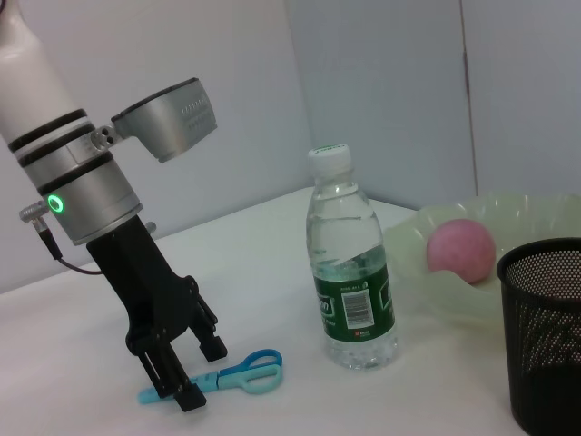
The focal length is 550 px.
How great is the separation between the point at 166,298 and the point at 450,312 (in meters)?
0.231

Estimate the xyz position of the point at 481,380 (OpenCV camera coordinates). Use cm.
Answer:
(13.5, 11.8, 40.5)

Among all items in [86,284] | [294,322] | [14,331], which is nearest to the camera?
[294,322]

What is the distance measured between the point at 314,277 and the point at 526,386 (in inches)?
6.66

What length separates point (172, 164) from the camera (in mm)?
867

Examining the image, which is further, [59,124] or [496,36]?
[496,36]

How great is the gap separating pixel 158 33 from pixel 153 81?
0.227 feet

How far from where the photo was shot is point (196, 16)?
0.838 metres

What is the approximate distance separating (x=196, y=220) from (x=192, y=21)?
309mm

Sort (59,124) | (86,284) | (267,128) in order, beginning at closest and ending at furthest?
(59,124)
(86,284)
(267,128)

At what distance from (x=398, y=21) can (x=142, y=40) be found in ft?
1.218

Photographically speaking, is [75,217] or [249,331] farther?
[249,331]

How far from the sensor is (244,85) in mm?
899

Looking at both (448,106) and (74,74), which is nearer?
(448,106)

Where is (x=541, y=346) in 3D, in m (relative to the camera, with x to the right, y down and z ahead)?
(0.138, 0.072, 0.312)

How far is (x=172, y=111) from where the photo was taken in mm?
358

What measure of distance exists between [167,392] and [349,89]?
556 mm

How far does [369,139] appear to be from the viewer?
0.819m

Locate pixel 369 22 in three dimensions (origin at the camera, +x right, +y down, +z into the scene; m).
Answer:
(0.097, -0.260, 0.731)

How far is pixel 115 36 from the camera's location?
0.786 meters

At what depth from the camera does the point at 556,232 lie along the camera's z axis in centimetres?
53.9

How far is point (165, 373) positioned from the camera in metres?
0.398

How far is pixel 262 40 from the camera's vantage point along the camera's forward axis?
89.9cm
